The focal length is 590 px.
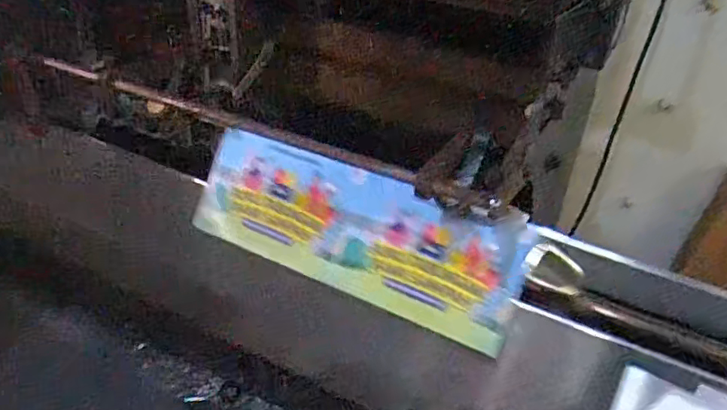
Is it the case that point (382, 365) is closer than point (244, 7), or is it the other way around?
point (244, 7)

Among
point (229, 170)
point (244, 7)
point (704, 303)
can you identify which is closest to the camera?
point (704, 303)

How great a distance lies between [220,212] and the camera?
57.6 centimetres

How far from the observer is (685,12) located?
0.835 metres

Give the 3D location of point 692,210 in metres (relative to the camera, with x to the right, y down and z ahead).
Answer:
(0.518, 0.009, 0.928)

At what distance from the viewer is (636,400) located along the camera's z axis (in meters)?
0.313

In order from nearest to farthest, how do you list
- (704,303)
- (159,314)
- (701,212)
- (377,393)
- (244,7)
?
(704,303) < (244,7) < (377,393) < (159,314) < (701,212)

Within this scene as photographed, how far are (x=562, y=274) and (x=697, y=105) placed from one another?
0.570 meters

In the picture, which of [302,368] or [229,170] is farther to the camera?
[302,368]

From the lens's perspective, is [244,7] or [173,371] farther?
[173,371]

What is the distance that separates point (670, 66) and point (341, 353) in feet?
2.087

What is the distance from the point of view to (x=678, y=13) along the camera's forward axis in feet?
2.756

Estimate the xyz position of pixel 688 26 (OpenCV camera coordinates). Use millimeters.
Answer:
(462, -254, 840)

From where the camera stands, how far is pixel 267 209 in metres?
0.560

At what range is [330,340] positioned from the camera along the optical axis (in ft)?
2.302

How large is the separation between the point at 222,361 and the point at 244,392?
0.048 m

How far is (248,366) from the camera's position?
711 millimetres

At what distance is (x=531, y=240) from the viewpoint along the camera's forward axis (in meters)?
0.464

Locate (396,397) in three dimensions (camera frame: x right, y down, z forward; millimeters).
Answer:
(36, 214, 657)

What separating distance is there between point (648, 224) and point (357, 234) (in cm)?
64.9

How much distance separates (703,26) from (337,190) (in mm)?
629

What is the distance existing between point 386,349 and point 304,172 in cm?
24.5

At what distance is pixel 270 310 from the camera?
724 millimetres
